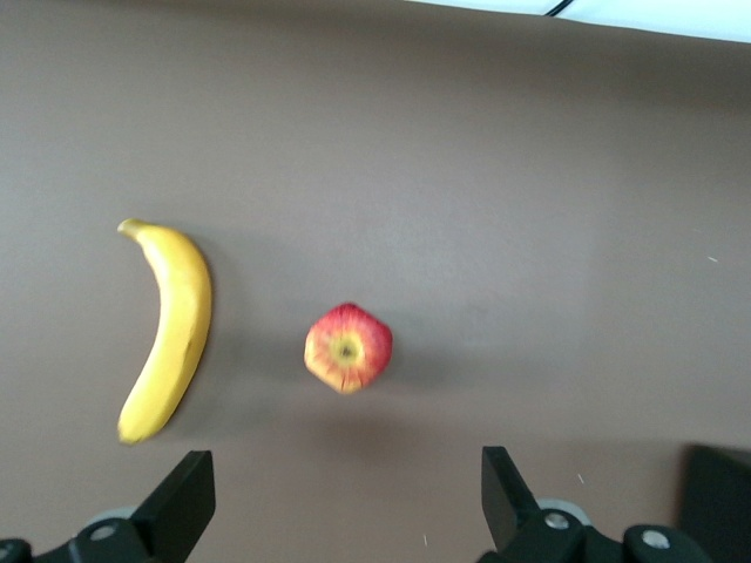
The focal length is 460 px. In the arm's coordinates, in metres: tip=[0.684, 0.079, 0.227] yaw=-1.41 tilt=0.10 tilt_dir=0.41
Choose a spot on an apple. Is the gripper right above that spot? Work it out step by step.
Apple: at (347, 343)
Going straight down, the gripper lands at: (372, 370)
Offset right in the image ≈ -0.018 m
Offset up in the image ≈ 0.021 m
Image right, in the arm's axes = (cos(yaw), sin(yaw)) = (cos(-1.41), sin(-1.41)) = (0.160, -0.987)
Image up, in the arm's axes = (-sin(yaw), cos(yaw)) = (0.987, 0.160)
Move = offset right · image right + offset up · image up = -0.018 · (0.160, -0.987) + 0.021 · (0.987, 0.160) = (0.018, 0.021) m
Target = tip + move = (0.684, 0.079) + (0.018, 0.021) = (0.702, 0.100) m
Length of the move = √(0.018² + 0.021²) = 0.028 m
Lined up (within 0.02 m)? 0.028 ≥ 0.02, so no
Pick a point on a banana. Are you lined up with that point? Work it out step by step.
Banana: at (173, 257)
Going straight down, the gripper lands at: (372, 370)
Offset right in the image ≈ -0.166 m
Offset up in the image ≈ 0.091 m
Image right, in the arm's axes = (cos(yaw), sin(yaw)) = (cos(-1.41), sin(-1.41)) = (0.160, -0.987)
Image up, in the arm's axes = (-sin(yaw), cos(yaw)) = (0.987, 0.160)
Move = offset right · image right + offset up · image up = -0.166 · (0.160, -0.987) + 0.091 · (0.987, 0.160) = (0.063, 0.178) m
Target = tip + move = (0.684, 0.079) + (0.063, 0.178) = (0.747, 0.257) m
Length of the move = √(0.063² + 0.178²) = 0.189 m
Lined up (within 0.02 m)? 0.189 ≥ 0.02, so no
